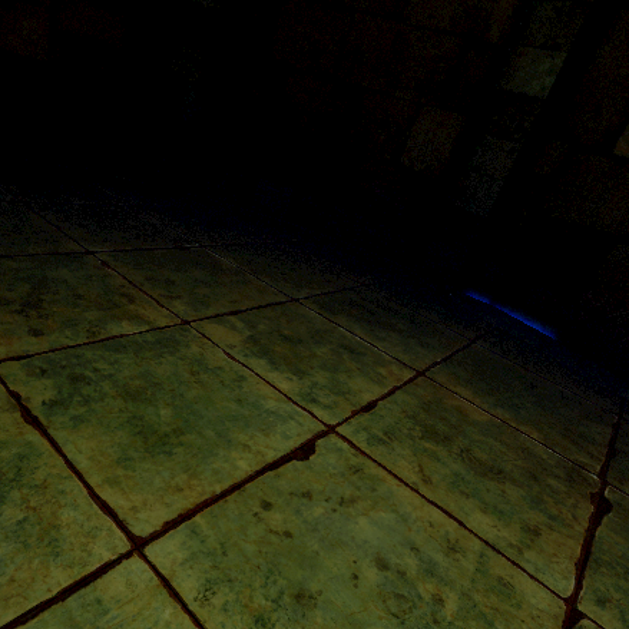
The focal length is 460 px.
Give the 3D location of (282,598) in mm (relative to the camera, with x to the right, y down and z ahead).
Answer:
(-100, 876, 1352)

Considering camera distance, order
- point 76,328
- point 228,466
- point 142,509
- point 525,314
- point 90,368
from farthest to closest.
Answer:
point 525,314
point 76,328
point 90,368
point 228,466
point 142,509

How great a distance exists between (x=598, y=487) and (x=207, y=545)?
7.13ft

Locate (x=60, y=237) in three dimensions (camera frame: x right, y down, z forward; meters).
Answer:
(-1.94, -0.58, 3.32)

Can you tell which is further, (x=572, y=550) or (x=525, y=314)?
(x=525, y=314)

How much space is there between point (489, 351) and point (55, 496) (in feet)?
11.4

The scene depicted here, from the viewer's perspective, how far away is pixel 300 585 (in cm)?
141

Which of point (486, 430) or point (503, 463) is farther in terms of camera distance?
point (486, 430)

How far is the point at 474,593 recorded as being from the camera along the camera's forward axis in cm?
164

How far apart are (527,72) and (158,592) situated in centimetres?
510

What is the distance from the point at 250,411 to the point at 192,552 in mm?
824

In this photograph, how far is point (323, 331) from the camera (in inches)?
129

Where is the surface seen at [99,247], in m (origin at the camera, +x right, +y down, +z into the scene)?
(-1.66, -0.51, 3.38)

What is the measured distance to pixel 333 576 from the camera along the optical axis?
1488mm

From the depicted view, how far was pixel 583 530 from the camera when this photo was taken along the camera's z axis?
219cm

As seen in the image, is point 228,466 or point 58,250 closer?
point 228,466

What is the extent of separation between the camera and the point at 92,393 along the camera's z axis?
1.88 meters

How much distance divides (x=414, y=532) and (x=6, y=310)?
7.31 ft

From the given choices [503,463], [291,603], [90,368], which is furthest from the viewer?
[503,463]

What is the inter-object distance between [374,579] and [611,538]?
1324 millimetres

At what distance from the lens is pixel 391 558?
64.9 inches

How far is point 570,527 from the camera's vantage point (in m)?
2.18

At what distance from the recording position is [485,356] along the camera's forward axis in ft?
12.6
